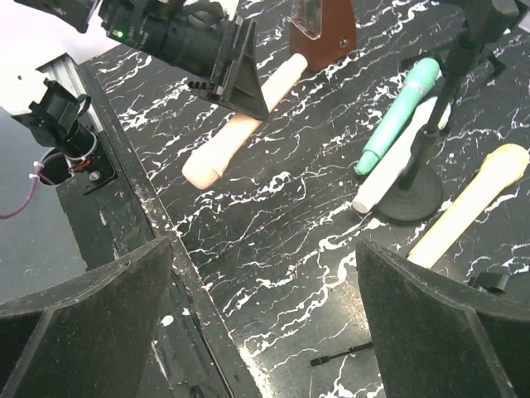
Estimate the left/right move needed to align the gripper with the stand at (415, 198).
8.4in to the right
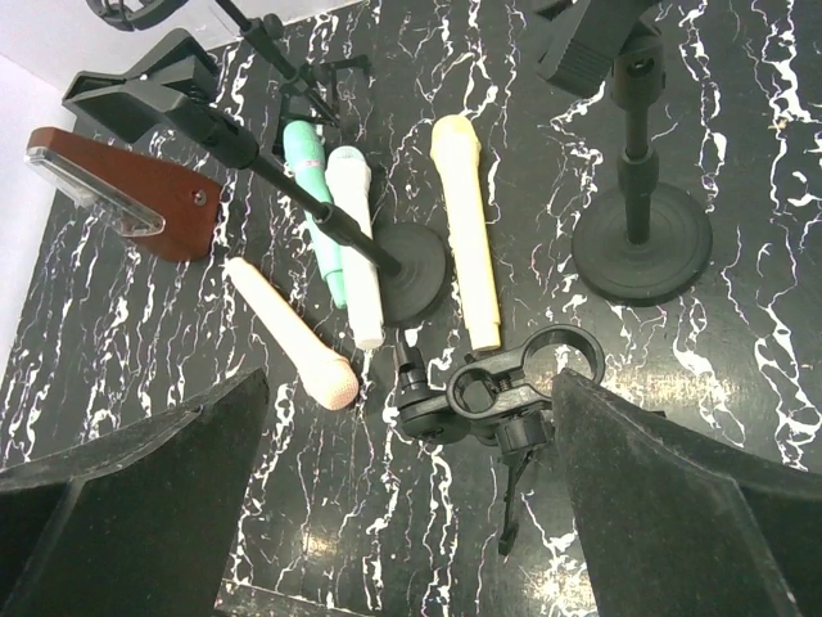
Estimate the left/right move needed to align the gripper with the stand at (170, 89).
4.5in to the left
